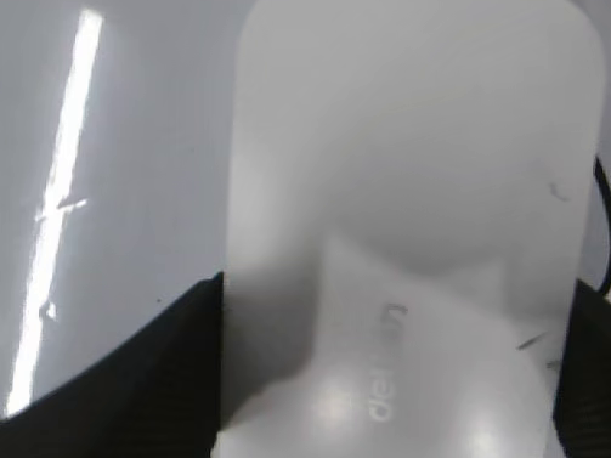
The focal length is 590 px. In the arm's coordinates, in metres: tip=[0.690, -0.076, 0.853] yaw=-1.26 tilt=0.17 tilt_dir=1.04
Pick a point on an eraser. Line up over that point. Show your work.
Eraser: pixel (408, 227)
Where the gripper would land: (385, 317)
Offset right in the image ≈ 0.005 m
Offset up in the image ≈ 0.025 m
Image right, in the arm's axes = (cos(yaw), sin(yaw)) = (cos(-1.26), sin(-1.26)) = (0.306, -0.952)
Image up, in the arm's axes = (-sin(yaw), cos(yaw)) = (0.952, 0.306)
Move = offset right × image right + offset up × image up = 0.005 × (0.306, -0.952) + 0.025 × (0.952, 0.306) = (0.025, 0.003) m
New position = tip + move = (0.690, -0.076) + (0.025, 0.003) = (0.715, -0.073) m
Length of the move = √(0.025² + 0.003²) = 0.025 m
Lined up to begin with (within 0.02 m)? 0.025 ≥ 0.02, so no
